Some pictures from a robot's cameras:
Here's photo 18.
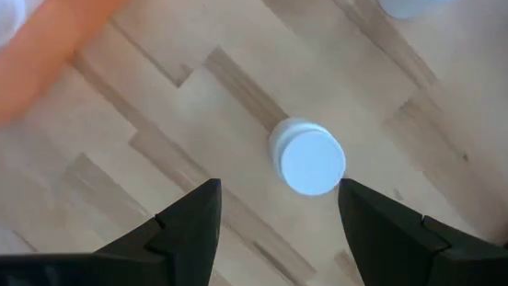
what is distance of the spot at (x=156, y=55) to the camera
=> around 22.1 centimeters
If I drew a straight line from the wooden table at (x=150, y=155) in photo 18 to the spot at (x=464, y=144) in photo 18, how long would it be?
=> around 24.7 centimeters
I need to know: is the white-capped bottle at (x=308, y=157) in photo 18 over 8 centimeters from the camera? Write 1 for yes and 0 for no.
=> 1
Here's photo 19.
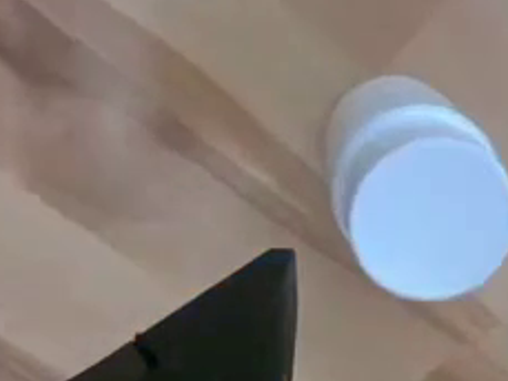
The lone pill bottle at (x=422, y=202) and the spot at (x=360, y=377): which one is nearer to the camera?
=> the lone pill bottle at (x=422, y=202)
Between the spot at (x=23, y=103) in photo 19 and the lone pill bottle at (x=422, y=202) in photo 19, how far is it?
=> around 12.4 centimeters
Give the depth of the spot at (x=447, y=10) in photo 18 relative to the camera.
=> around 21.6 centimeters
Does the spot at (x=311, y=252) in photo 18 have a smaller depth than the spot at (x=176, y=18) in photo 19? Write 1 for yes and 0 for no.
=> 0
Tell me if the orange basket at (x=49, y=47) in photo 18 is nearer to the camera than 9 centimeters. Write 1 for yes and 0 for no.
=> 0
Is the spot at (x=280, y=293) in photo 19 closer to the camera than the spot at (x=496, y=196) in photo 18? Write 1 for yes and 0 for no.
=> 1
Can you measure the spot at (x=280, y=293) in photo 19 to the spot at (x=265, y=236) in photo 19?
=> around 13.1 centimeters
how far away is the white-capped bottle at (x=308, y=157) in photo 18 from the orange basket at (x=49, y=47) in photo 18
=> around 17.1 centimeters
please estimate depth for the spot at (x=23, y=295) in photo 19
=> around 23.4 centimeters
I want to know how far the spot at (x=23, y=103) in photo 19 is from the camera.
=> around 21.7 centimeters
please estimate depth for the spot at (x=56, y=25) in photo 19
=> around 21.0 centimeters
